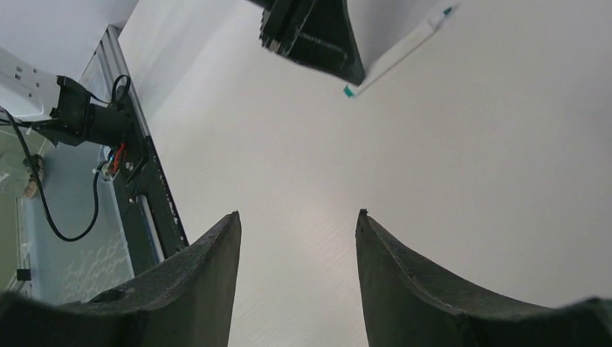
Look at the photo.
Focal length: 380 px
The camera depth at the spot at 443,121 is 30cm.
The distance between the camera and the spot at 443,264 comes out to 28cm.
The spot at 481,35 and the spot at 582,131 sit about 10cm from each other.
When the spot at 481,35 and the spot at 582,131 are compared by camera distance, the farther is the spot at 481,35.
